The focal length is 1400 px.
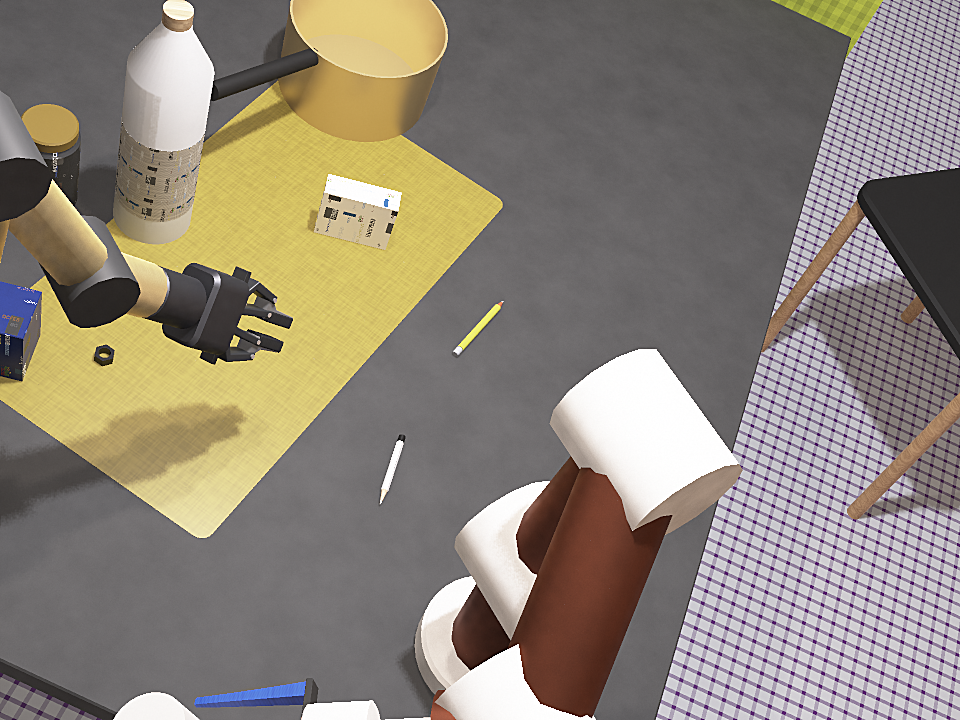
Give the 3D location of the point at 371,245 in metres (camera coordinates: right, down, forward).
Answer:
(-0.130, -0.137, 1.674)

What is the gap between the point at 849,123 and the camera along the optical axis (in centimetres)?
322.8

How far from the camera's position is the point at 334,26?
185.7 cm

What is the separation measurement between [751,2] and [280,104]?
0.819 meters

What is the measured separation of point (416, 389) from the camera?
1.574 metres

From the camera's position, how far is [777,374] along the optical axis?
2.715 meters

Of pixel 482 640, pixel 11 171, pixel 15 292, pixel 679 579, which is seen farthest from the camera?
pixel 679 579

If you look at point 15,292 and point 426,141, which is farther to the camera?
point 426,141

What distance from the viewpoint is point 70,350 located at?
148.1 cm

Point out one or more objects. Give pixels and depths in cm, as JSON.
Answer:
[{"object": "nut", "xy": [104, 350], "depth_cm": 148.7}, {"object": "pencil", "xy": [392, 466], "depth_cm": 149.8}]

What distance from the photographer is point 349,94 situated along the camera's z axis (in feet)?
5.592

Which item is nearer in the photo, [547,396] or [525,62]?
[547,396]

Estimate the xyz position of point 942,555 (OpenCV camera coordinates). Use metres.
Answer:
(0.849, 0.359, 2.566)

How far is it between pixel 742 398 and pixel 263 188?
63.3cm

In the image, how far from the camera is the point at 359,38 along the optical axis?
1.877 m

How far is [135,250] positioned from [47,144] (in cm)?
16.1

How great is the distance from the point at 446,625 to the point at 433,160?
662 millimetres

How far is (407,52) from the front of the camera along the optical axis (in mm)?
1863
